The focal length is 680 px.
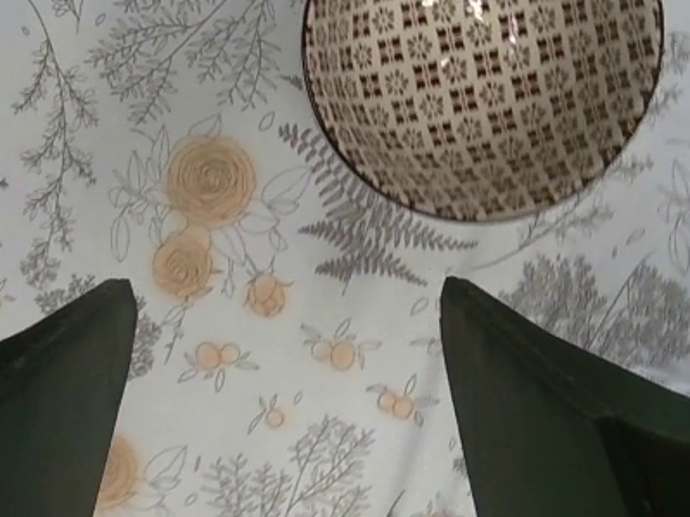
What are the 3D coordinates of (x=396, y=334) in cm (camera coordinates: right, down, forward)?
(2.3, 3.4, 31.1)

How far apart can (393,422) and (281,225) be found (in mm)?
104

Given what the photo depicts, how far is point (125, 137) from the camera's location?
0.949 ft

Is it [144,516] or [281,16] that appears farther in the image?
[144,516]

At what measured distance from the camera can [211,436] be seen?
0.318 meters

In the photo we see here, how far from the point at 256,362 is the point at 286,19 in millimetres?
152

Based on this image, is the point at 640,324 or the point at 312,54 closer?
the point at 312,54

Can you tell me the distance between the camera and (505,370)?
0.106 metres

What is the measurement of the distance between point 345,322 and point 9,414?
0.755 feet

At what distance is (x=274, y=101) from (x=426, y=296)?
109 millimetres

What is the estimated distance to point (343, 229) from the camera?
11.85 inches

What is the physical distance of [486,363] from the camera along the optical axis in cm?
11.6

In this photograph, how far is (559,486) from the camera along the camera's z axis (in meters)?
0.087

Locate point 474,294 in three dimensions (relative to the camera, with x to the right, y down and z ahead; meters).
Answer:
(0.024, 0.007, 0.131)

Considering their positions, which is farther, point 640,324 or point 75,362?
point 640,324

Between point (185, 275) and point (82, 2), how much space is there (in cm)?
12.8

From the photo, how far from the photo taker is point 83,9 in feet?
0.911

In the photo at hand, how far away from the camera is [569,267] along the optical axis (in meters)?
0.308

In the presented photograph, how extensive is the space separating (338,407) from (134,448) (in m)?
0.098

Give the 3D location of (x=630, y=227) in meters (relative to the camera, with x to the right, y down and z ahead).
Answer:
(0.124, -0.014, 0.306)

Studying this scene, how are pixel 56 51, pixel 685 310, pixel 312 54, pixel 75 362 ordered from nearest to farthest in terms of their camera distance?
pixel 75 362, pixel 312 54, pixel 56 51, pixel 685 310

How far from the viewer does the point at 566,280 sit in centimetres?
30.9

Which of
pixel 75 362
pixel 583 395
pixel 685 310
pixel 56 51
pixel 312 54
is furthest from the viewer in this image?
pixel 685 310
